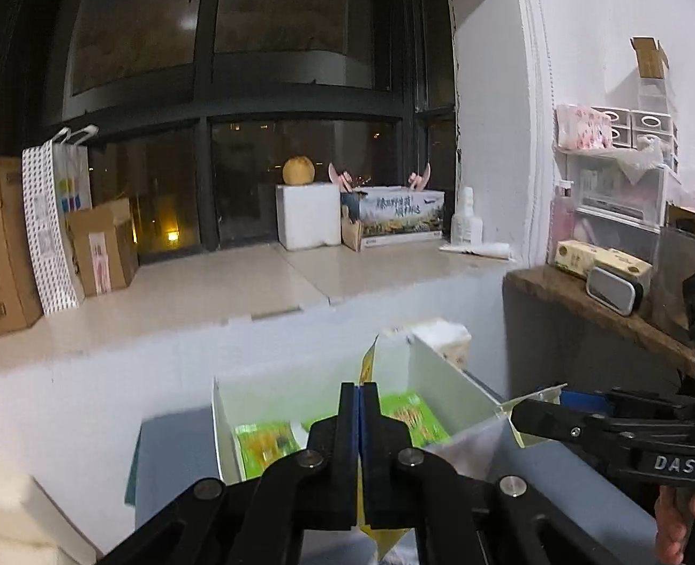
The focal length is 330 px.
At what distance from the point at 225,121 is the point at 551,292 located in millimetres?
1016

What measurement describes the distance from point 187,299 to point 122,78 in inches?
29.89

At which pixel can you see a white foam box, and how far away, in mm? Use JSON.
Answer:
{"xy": [309, 215], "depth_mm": 900}

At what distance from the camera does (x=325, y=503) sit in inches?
2.42

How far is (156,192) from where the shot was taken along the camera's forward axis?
0.864 metres

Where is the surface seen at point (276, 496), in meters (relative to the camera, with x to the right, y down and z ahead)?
(-0.016, 0.045, 0.058)

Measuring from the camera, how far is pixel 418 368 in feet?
1.506

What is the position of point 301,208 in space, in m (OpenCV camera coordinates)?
(-0.127, -0.205, 0.885)

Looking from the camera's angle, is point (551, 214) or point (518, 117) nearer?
point (518, 117)

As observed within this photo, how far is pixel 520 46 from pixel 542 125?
0.233 meters

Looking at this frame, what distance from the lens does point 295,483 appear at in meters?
0.063

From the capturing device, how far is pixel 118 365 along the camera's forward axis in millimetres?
433

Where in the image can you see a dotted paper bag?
(51, 230)

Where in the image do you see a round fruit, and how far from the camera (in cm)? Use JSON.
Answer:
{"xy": [298, 170], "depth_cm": 89.2}

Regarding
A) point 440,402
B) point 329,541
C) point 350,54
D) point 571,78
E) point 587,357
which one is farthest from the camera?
point 587,357

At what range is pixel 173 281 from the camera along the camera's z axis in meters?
0.711

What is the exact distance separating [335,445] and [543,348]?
3.739 feet

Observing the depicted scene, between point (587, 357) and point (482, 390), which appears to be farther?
point (587, 357)

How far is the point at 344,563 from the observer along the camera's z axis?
0.801 feet

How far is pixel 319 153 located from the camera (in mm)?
1055
